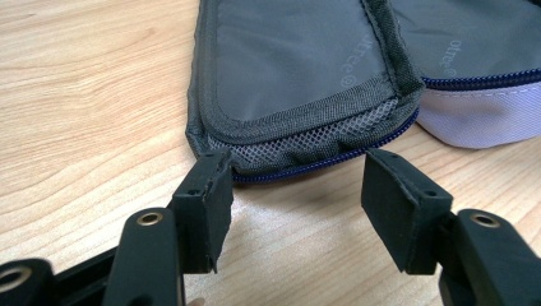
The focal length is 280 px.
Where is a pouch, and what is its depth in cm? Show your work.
Location: (306, 86)
Opposite edges: (189, 91), (420, 91)
Span in pixels = 420 - 189 = 231 px
Real span ≈ 9.8 cm
Distance from the camera = focal length · real span / span in pixels = 280 · 9.8 / 231 = 11.9 cm
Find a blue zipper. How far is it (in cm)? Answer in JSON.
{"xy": [301, 170], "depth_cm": 10.5}
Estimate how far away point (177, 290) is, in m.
0.049
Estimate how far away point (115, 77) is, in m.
0.167
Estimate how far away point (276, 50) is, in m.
0.144
